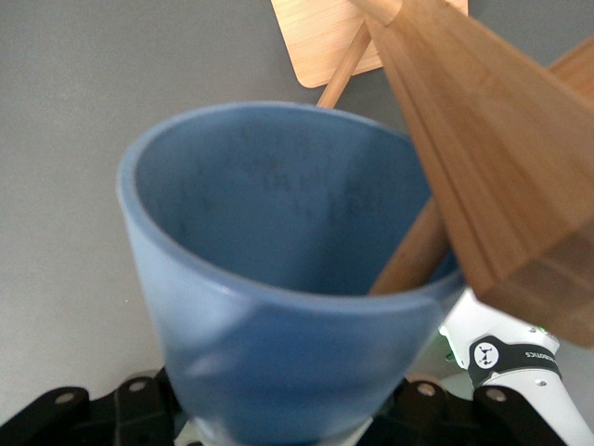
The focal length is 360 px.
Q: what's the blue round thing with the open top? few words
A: A blue cup
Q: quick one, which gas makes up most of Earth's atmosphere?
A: Nitrogen
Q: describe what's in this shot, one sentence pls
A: A close view of a blue cup between black gripper jaws, with a wooden structure with rods beside it and part of a white robot arm on a grey surface.
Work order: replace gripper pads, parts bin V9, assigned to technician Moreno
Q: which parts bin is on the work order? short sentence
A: The parts bin is V9.
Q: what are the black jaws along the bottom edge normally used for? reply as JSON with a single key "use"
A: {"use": "gripping and holding objects"}
Q: What distance is the surface at (507,115) from the camera at? Reply in plain English.
A: Looks like 9.1 cm.
Q: Tell me the distance between the camera and the surface at (137,392). Reply in plain English.
A: About 10.9 cm.
Q: How far does the cup seen at (279,278) lie from the point of view of this shot? Reply in plain English.
A: It's about 17.4 cm away.
Q: From where this photo was taken, how far away is the surface at (174,245)? Reply in plain English.
A: I'd estimate 8.2 cm.
